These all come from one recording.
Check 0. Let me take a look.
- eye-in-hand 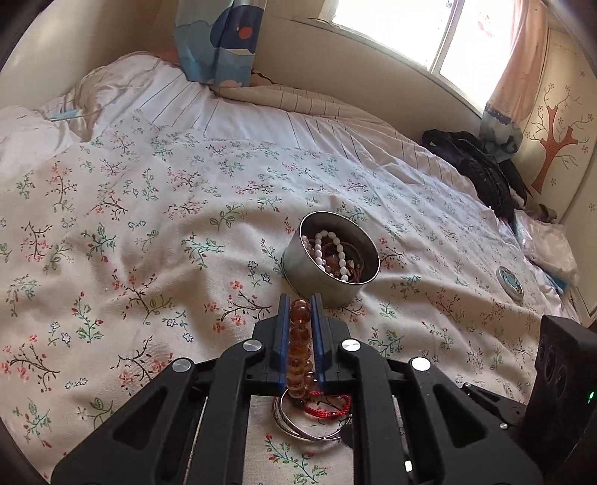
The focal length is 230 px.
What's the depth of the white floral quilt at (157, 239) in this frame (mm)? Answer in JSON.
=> {"estimate_mm": 211}
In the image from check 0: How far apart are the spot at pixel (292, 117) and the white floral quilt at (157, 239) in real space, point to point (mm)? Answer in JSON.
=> {"estimate_mm": 620}
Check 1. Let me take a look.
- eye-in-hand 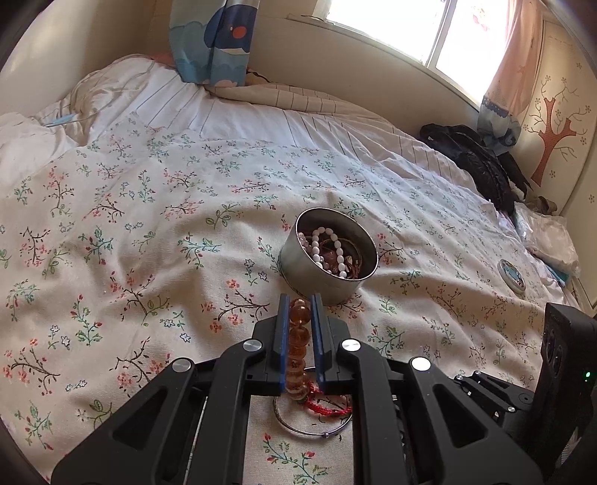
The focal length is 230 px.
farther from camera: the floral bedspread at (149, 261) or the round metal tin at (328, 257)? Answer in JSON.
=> {"estimate": "round metal tin"}
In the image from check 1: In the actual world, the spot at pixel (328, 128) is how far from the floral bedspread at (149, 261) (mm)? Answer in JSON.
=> {"estimate_mm": 651}
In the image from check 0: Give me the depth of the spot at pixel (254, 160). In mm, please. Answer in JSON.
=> {"estimate_mm": 397}
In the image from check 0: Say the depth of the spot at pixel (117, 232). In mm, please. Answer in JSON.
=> {"estimate_mm": 195}
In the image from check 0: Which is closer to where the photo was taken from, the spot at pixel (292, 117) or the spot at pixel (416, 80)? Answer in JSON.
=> {"estimate": "spot at pixel (292, 117)"}
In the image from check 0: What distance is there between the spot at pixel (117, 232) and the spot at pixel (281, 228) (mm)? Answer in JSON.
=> {"estimate_mm": 198}
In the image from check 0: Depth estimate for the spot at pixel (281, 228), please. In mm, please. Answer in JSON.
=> {"estimate_mm": 281}
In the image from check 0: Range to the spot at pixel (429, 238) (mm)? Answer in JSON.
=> {"estimate_mm": 365}
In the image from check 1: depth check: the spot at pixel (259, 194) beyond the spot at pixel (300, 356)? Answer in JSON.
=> {"estimate": true}
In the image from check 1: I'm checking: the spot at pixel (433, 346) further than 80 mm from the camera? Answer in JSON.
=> {"estimate": true}
